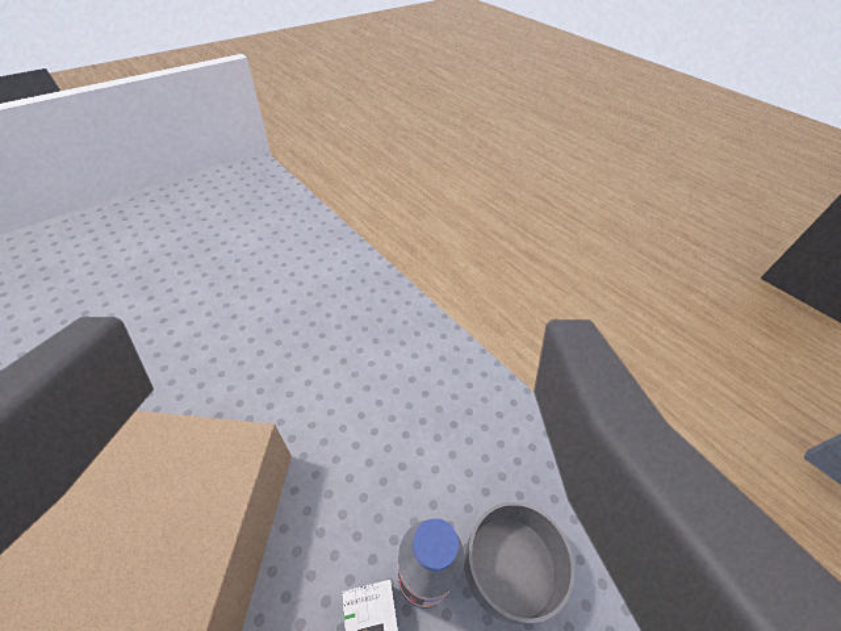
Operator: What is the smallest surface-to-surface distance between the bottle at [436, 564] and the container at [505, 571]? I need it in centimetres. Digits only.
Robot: 1.2
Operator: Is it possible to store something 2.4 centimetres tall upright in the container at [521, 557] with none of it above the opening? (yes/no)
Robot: yes
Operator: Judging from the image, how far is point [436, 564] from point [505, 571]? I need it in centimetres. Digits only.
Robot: 16.6
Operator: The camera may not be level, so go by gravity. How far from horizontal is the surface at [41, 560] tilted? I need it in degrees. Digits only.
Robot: 0
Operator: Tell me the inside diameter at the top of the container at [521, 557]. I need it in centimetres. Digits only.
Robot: 8.7
